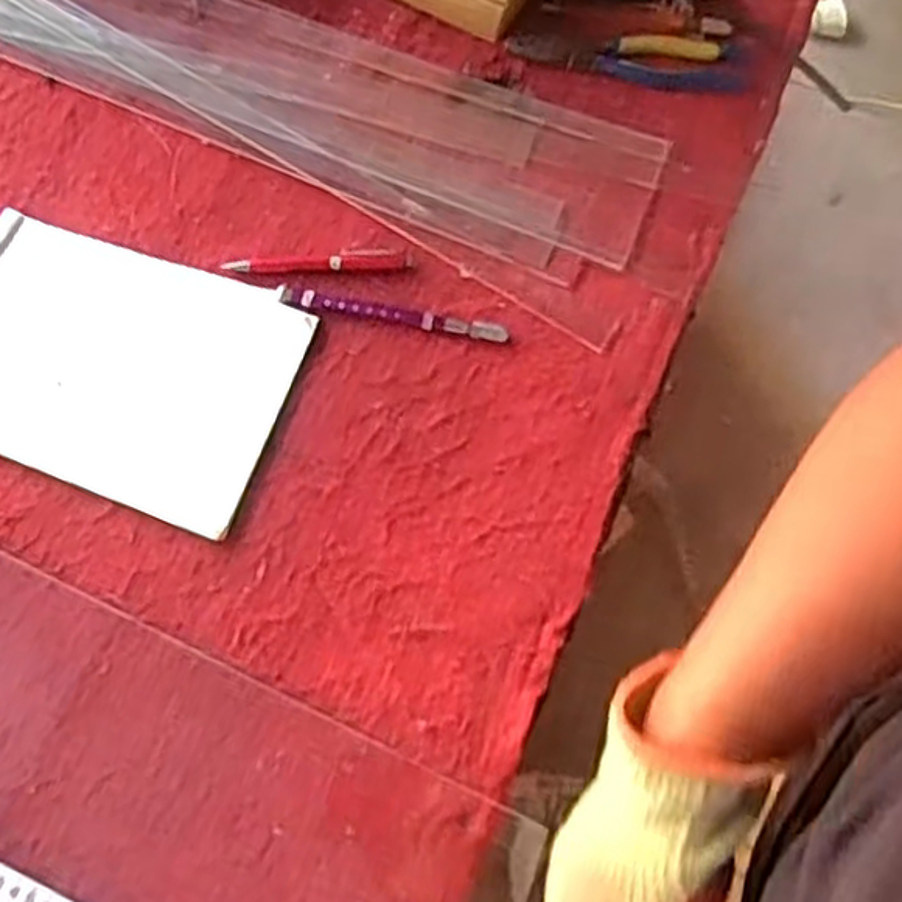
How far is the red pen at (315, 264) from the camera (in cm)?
73.9
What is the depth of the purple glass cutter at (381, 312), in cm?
71.7
